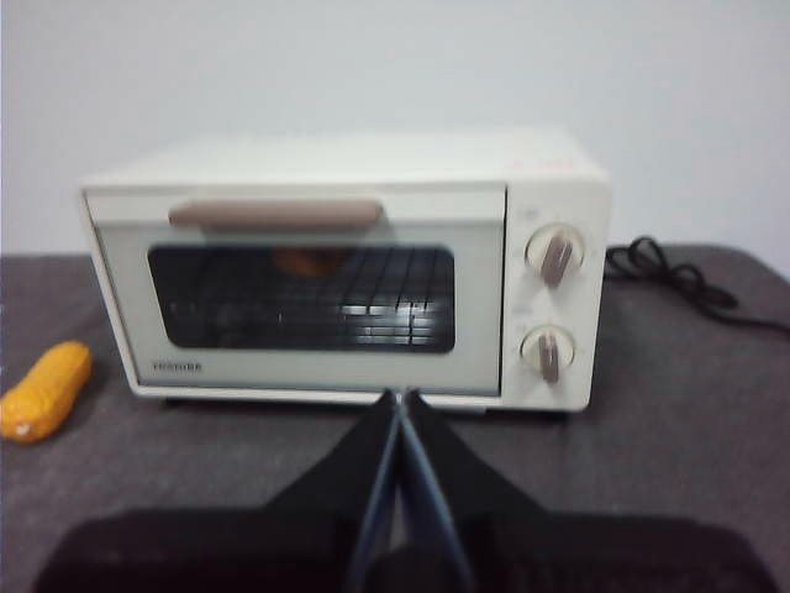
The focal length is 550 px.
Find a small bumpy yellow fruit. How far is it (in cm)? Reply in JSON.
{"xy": [33, 408], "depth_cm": 42.8}
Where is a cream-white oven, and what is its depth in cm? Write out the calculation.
Location: (264, 253)
Edge pixels: (94, 262), (601, 271)
Apparent span = sqrt((601 - 94)^2 + (271 - 262)^2) = 507 px
Actual span: about 35.7 cm
Depth = focal length * actual span / apparent span = 550 * 35.7 / 507 = 38.7 cm
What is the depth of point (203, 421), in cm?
45.5
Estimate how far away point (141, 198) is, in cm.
38.0
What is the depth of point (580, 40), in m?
0.697
